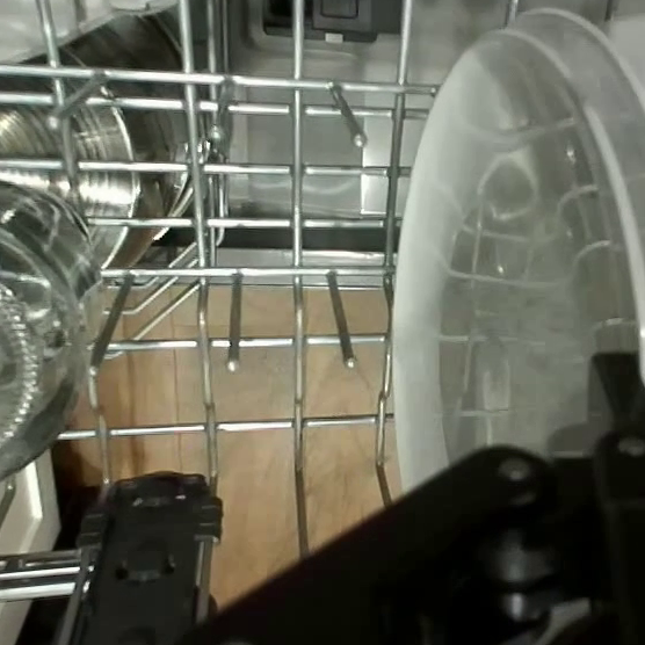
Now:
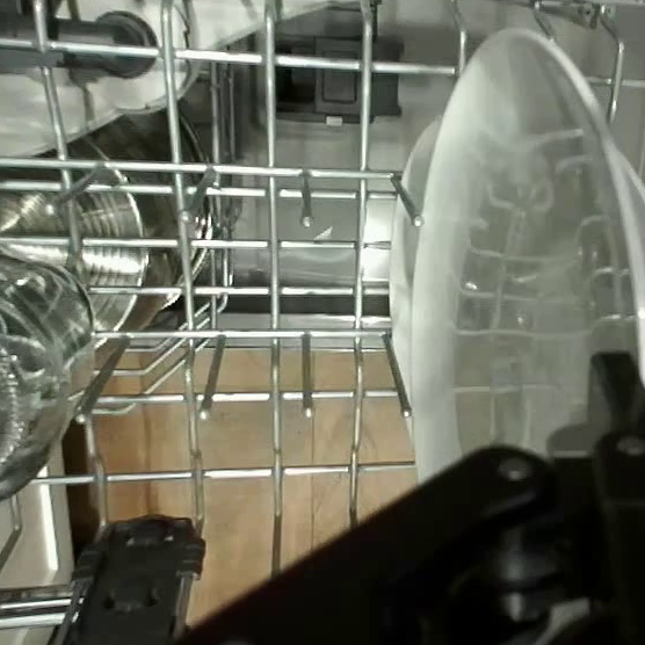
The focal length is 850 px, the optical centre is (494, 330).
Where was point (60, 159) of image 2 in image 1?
[51, 66]
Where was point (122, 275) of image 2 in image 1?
[110, 206]
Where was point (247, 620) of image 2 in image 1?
on the gripper
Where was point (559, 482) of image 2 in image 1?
on the gripper
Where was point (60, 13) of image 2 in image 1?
out of view
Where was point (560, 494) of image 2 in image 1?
on the gripper
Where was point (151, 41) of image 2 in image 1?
out of view
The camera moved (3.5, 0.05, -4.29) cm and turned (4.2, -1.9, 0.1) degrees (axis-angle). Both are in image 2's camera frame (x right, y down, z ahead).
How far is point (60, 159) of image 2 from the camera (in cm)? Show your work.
Same point in image 1: (51, 66)
Lens distortion: small
Without the rotation = (51, 66) rotated by (-4.2, 1.9, -0.1) degrees = (94, 137)
Shift in x = 94 - 60 = 34 px
Pixels from centre = 94 - 494 = -400 px
Depth = (focal length × move right - pixels from centre × move ahead) / shift = (850 × 3.5 - (-400) × (-4.29)) / 34 = (2975 - 1716) / 34 = 1259 / 34 = 37.0 cm
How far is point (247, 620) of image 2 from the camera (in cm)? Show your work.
Same point in image 1: it moves with the camera, so can't triangulate
Depth ≈ 9.1 cm
